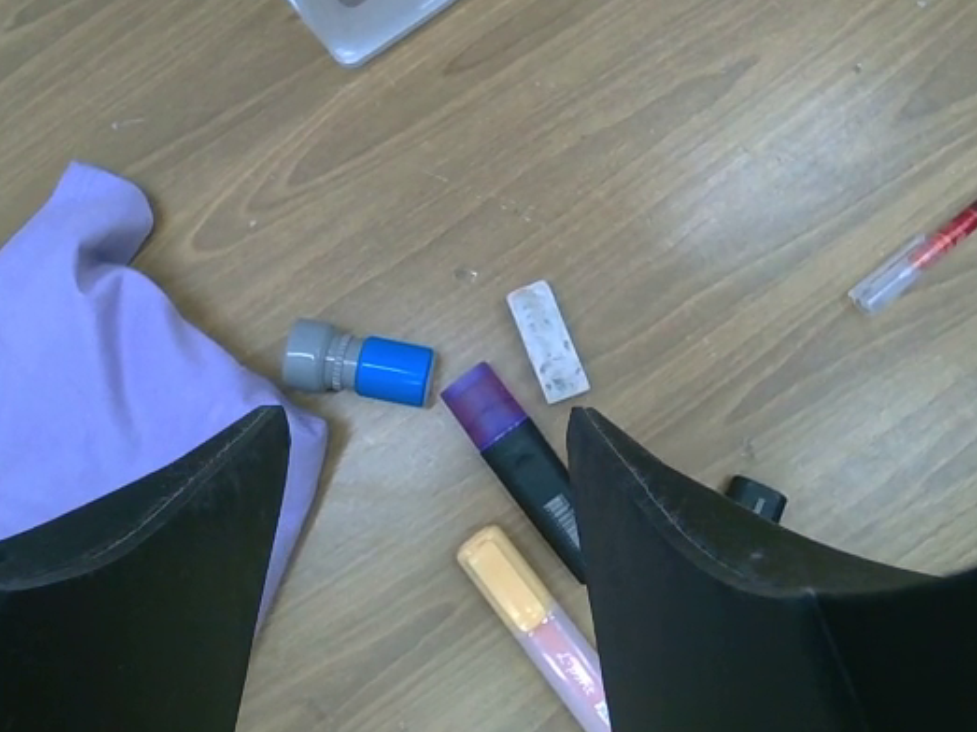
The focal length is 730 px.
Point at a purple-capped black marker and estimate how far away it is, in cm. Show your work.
Position in the image: (482, 406)
Opposite edges: (508, 489), (555, 454)
Span in pixels = √((555 − 508)² + (489 − 454)²) = 59 px
Actual span ≈ 2.5 cm
Depth = focal length × actual span / span in pixels = 730 × 2.5 / 59 = 30.9 cm
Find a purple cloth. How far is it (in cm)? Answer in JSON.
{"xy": [75, 387], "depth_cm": 31.6}
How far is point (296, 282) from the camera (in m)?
0.357
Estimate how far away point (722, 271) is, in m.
0.340
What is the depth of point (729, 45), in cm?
35.5
